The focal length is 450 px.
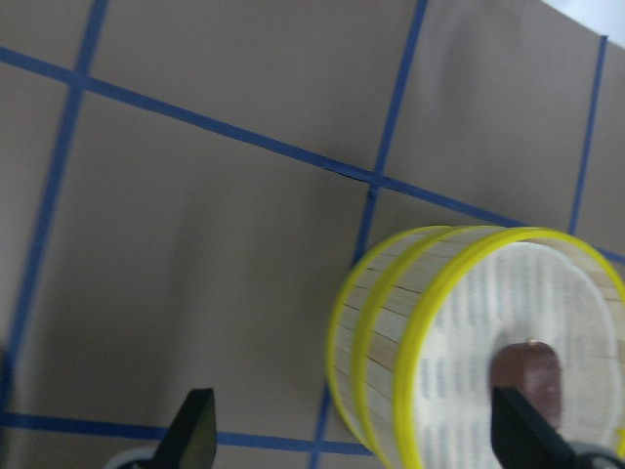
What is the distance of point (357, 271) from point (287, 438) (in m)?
0.153

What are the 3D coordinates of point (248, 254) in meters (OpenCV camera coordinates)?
(-0.055, 0.017, 0.367)

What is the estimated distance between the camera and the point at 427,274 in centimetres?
30.6

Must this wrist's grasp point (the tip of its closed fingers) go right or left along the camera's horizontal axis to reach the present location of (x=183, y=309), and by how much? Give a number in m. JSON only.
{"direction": "left", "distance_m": 0.115}

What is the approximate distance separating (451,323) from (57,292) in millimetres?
284

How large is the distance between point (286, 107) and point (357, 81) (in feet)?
0.234

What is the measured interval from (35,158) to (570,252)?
0.393 m

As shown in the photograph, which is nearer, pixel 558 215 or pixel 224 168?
pixel 224 168

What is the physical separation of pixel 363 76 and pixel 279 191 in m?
0.129

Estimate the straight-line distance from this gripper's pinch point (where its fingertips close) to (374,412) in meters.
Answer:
0.164

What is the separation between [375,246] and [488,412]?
160 millimetres

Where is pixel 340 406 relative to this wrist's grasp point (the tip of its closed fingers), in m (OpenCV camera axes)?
(0.008, 0.087, 0.218)

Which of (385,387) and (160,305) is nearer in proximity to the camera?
(385,387)

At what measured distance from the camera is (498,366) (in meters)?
0.339

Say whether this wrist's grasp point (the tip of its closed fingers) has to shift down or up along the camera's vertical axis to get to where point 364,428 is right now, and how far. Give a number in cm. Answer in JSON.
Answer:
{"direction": "down", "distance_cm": 8.4}

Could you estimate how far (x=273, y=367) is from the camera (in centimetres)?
37.6

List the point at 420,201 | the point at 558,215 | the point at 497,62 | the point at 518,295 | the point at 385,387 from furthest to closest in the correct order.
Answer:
the point at 558,215, the point at 497,62, the point at 420,201, the point at 518,295, the point at 385,387

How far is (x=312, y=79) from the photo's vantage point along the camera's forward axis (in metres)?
0.382

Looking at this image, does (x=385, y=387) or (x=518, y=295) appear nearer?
(x=385, y=387)

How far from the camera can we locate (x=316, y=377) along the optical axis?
389 millimetres

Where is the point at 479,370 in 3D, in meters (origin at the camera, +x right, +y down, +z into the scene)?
(0.124, 0.104, 0.343)

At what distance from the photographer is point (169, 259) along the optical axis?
1.134 feet

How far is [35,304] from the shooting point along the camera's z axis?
12.40 inches

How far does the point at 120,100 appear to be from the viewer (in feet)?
1.085

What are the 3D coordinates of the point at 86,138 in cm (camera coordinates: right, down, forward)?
(-16.5, -6.8, 32.4)

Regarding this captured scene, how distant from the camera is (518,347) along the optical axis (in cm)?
34.0

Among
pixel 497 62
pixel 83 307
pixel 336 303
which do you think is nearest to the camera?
pixel 83 307
